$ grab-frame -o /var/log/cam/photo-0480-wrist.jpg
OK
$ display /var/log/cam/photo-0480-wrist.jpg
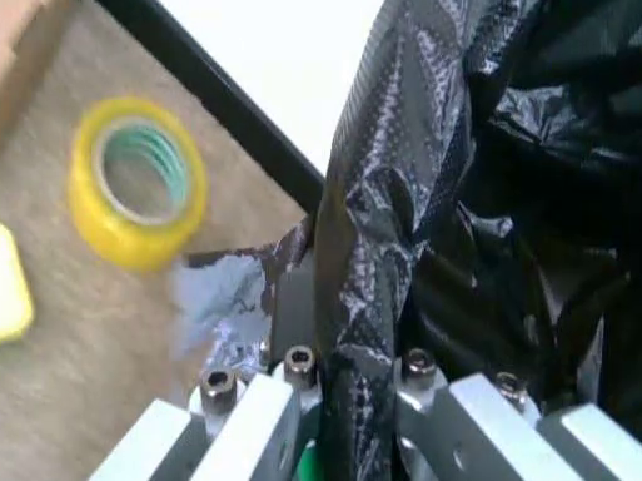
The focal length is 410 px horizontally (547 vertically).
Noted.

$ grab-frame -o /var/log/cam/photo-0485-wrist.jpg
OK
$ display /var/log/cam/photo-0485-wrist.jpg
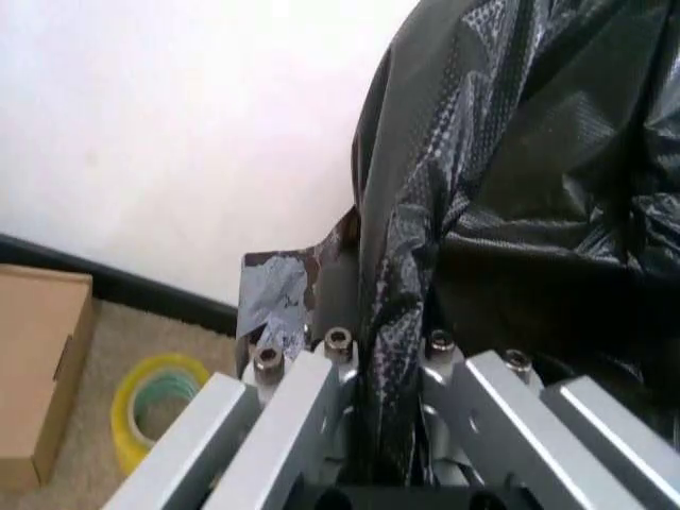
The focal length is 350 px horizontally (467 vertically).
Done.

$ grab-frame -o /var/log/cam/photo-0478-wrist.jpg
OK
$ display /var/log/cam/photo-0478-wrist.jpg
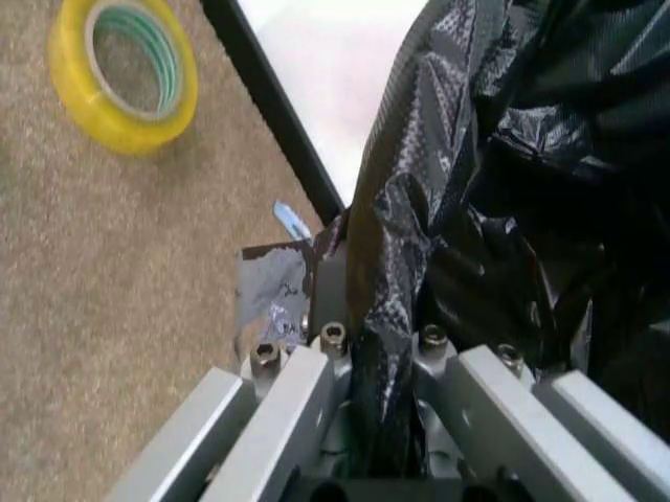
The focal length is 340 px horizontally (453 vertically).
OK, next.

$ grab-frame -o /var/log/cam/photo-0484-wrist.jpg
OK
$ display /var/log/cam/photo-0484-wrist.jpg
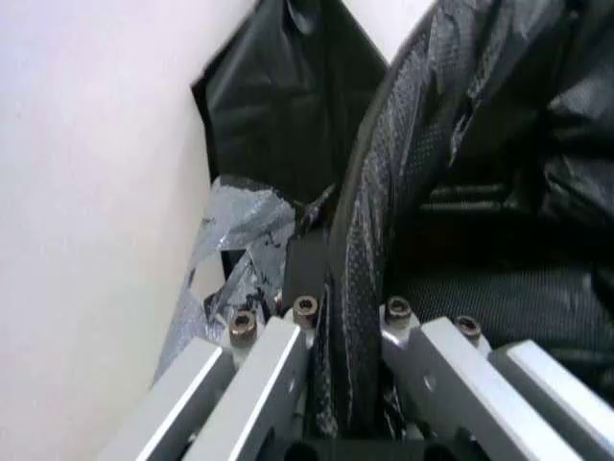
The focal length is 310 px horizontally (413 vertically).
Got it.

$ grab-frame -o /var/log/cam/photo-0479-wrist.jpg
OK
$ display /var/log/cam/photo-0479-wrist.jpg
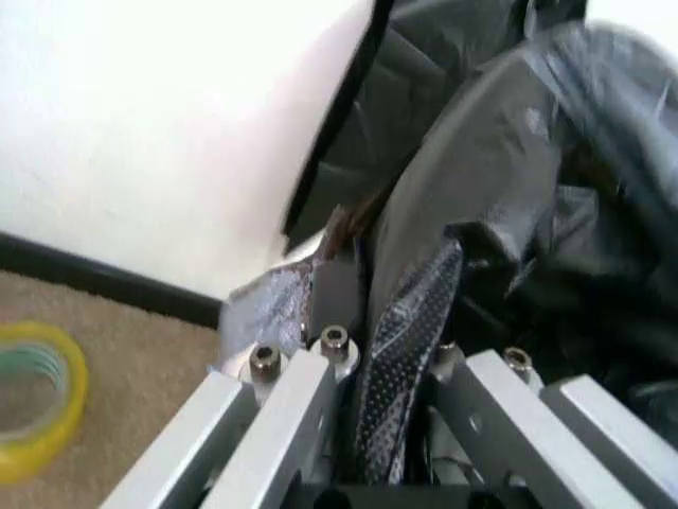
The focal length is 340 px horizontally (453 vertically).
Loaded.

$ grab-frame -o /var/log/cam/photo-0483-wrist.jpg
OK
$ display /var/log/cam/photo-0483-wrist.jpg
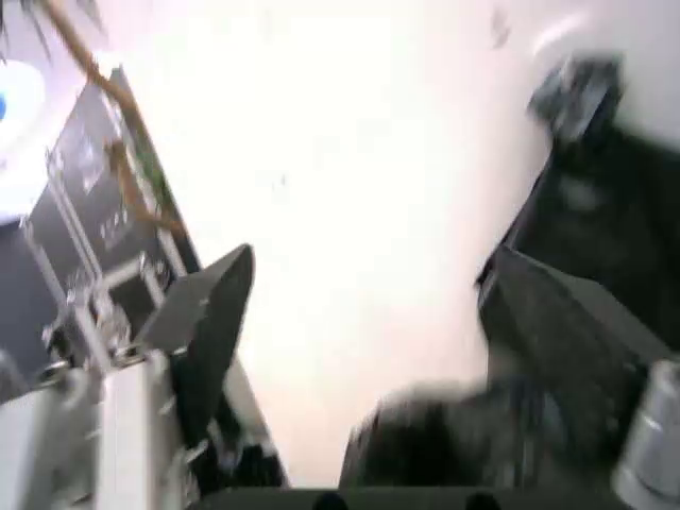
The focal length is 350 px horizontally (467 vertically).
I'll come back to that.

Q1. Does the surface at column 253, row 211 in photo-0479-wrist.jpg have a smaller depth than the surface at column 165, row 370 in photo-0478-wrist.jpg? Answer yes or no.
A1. no

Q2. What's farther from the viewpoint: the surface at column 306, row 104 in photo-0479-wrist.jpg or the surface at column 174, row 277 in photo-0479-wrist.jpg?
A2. the surface at column 174, row 277 in photo-0479-wrist.jpg

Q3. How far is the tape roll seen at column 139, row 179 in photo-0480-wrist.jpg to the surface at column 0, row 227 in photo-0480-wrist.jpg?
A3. about 13.0 cm

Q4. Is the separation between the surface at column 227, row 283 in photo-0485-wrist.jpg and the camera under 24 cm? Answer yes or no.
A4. no

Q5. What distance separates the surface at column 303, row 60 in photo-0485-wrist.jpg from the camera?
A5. about 37.1 cm

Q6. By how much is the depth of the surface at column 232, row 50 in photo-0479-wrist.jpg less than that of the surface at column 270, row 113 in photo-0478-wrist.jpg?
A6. 13.4 cm

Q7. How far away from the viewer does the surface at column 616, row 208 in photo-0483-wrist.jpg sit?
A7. about 35.9 cm

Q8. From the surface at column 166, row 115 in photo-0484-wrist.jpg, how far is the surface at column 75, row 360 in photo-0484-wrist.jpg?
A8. about 25.2 cm

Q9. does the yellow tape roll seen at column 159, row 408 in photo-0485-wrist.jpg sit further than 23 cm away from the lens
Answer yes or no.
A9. yes

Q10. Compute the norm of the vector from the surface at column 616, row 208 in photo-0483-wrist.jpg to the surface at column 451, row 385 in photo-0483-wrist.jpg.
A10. about 30.3 cm

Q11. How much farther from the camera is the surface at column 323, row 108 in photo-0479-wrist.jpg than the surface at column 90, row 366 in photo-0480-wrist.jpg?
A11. 6.6 cm

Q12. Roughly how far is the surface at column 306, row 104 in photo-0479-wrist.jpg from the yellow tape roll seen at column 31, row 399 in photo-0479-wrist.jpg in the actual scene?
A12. about 40.4 cm

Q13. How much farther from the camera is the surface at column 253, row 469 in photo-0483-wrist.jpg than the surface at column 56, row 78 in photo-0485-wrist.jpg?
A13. 78.0 cm

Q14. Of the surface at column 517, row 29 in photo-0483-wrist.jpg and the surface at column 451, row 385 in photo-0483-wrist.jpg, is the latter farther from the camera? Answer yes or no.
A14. yes

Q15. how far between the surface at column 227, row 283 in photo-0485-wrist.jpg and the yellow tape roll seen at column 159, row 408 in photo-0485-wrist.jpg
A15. about 15.4 cm

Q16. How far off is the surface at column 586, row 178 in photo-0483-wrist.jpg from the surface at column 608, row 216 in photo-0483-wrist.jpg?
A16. about 3.7 cm

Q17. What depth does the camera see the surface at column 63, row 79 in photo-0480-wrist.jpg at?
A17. about 38.2 cm

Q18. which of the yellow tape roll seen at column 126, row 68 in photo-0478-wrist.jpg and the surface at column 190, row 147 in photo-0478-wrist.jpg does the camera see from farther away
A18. the surface at column 190, row 147 in photo-0478-wrist.jpg

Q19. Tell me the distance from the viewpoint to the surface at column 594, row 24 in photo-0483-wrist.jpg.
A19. about 35.1 cm

